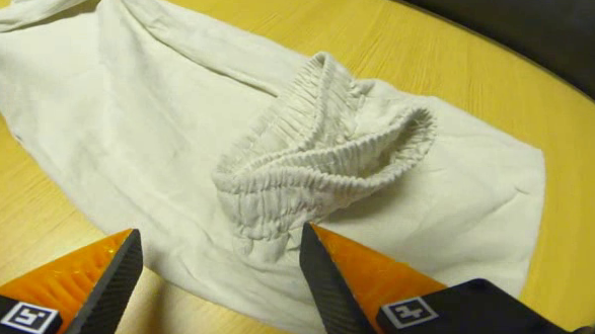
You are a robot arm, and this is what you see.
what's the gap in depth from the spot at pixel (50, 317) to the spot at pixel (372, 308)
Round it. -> ~4 cm
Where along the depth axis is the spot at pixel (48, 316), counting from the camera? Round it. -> ~7 cm
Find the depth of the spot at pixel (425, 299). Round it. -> ~10 cm
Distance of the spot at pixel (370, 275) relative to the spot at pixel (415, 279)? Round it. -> ~2 cm
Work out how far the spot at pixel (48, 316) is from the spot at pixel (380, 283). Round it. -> ~12 cm
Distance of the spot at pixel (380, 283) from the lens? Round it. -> ~12 cm
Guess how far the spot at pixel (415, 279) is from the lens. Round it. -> ~12 cm
